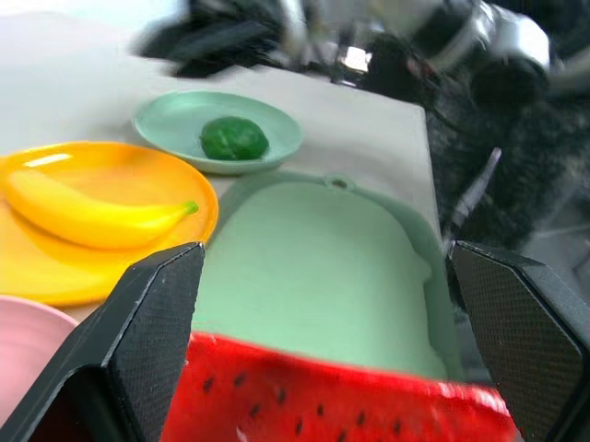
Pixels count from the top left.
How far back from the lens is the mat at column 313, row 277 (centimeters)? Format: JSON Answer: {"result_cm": 28.7}
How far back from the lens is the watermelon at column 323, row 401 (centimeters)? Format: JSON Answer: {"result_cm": 14.4}
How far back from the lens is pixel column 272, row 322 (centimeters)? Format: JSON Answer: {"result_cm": 24.6}
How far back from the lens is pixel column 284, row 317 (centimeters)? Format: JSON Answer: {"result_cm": 25.1}
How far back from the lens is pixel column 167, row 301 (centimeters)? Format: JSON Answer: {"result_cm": 7.6}
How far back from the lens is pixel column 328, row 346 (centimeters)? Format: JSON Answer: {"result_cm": 23.7}
